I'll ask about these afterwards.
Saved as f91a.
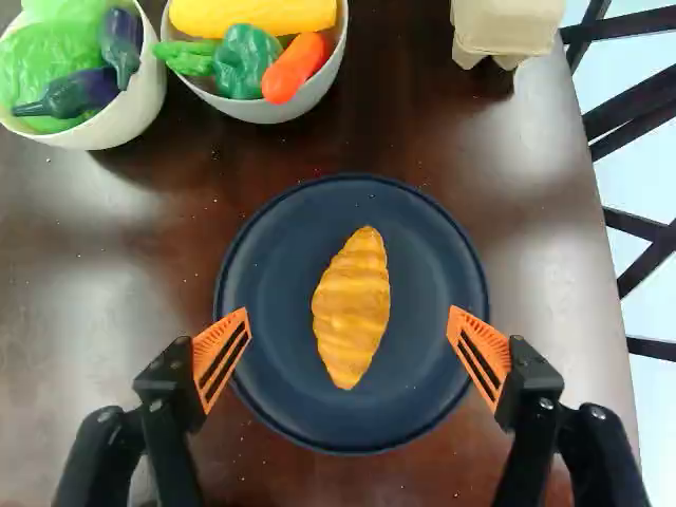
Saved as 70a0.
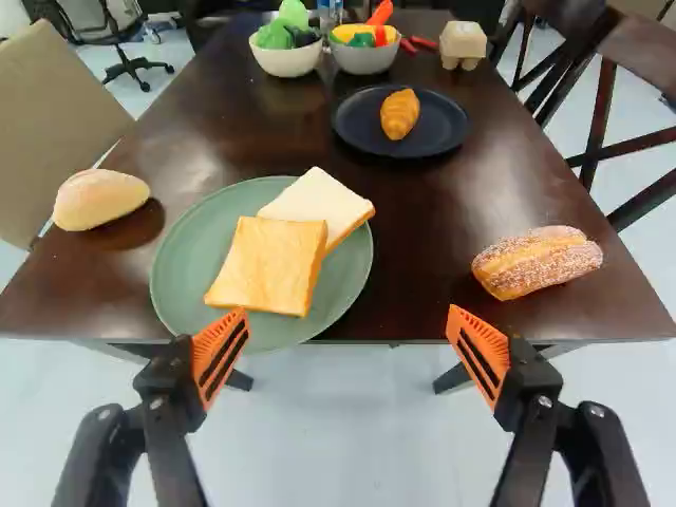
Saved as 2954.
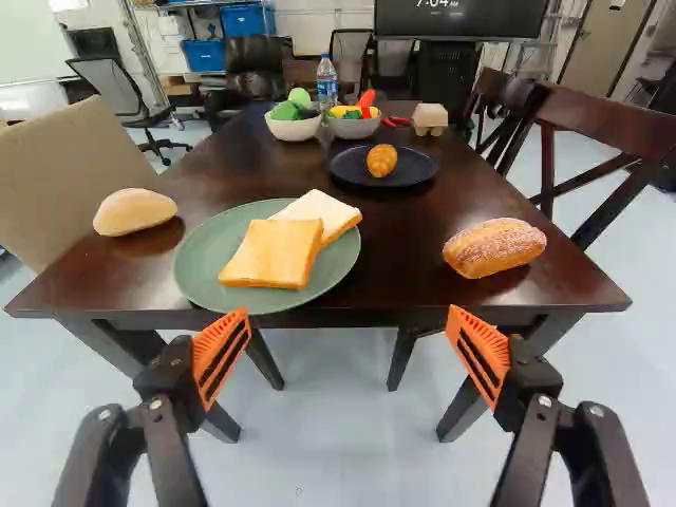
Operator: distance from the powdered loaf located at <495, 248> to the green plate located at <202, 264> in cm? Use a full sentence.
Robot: Between the powdered loaf located at <495, 248> and the green plate located at <202, 264>, the distance is 36.6 cm.
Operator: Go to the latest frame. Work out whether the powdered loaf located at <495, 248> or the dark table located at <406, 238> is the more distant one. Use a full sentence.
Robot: When the powdered loaf located at <495, 248> and the dark table located at <406, 238> are compared by camera distance, the farther is the dark table.
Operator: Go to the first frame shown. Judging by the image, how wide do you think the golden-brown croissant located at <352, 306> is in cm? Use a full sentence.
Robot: The width of the golden-brown croissant located at <352, 306> is 6.6 cm.
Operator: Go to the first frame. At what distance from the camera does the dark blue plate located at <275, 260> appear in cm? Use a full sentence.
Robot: The dark blue plate located at <275, 260> appears at a camera distance of 24.7 cm.
